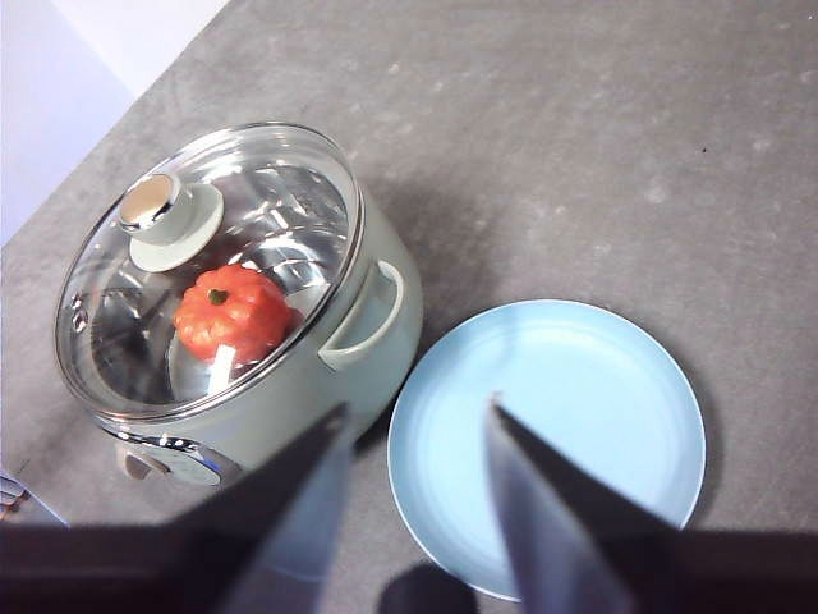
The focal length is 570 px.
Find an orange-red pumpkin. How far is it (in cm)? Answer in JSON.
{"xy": [234, 311], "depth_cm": 40.4}
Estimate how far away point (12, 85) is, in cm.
114.3
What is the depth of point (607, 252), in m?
0.453
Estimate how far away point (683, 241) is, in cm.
43.4
